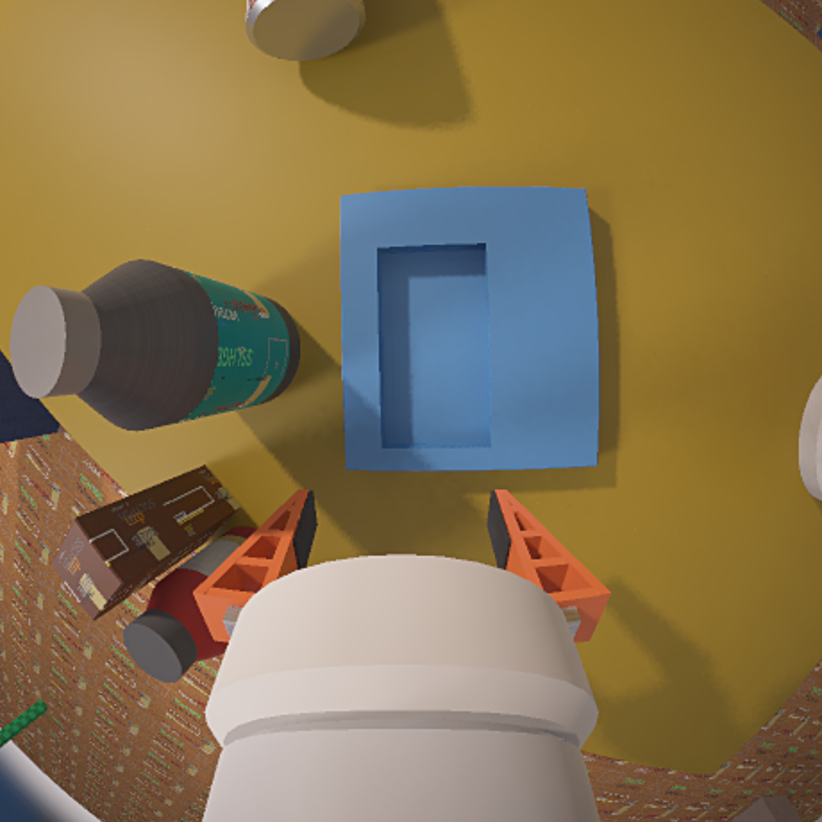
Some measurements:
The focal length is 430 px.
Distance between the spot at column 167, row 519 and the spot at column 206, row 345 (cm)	9.5 cm
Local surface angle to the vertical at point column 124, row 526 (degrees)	0°
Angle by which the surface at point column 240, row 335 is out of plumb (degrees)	0°
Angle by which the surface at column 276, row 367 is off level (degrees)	90°
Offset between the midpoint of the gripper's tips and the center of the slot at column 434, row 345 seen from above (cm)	5.9 cm
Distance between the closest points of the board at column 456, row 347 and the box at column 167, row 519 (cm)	7.2 cm
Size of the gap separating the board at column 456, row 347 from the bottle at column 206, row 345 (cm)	2.5 cm
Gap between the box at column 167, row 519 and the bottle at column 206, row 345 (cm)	4.2 cm
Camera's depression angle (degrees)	81°
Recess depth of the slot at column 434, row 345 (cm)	1.2 cm
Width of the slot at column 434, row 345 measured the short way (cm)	5.0 cm
